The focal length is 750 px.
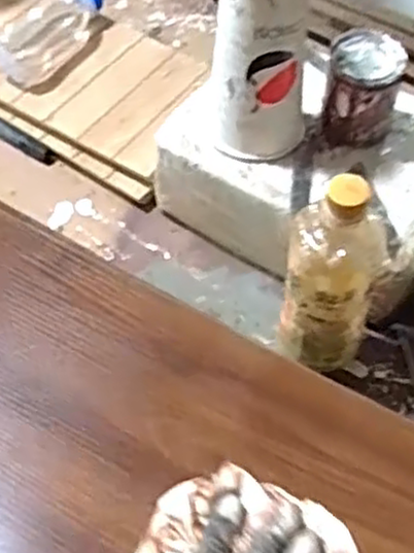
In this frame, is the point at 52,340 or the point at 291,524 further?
the point at 52,340

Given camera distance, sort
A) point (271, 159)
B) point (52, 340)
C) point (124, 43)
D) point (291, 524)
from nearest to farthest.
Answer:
point (291, 524), point (52, 340), point (271, 159), point (124, 43)

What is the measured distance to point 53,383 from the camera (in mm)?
564

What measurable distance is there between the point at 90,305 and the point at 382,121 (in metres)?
0.305

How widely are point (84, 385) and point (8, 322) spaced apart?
8.4 centimetres

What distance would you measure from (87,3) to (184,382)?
52.2cm

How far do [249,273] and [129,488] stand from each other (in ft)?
1.009

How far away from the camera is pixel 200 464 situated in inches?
20.37

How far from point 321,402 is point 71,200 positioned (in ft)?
1.232

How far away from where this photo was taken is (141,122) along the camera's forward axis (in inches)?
32.50

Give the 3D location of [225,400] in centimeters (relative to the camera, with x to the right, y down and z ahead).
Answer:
(1.4, 9.5, 56.2)

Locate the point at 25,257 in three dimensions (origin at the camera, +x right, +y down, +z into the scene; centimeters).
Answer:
(-15.0, -1.2, 64.2)

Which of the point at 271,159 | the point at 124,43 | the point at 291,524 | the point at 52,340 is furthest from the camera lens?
the point at 124,43

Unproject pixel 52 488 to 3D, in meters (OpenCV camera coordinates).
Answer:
(-0.106, 0.146, 0.503)

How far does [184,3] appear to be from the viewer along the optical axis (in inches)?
40.55

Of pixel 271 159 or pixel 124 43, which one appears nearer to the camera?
pixel 271 159

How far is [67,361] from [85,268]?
0.334 feet

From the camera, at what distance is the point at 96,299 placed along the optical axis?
0.628 metres

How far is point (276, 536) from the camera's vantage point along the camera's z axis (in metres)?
0.463

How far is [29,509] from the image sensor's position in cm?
49.2

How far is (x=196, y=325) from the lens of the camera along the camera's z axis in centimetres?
61.5

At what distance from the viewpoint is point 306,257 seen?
568 mm
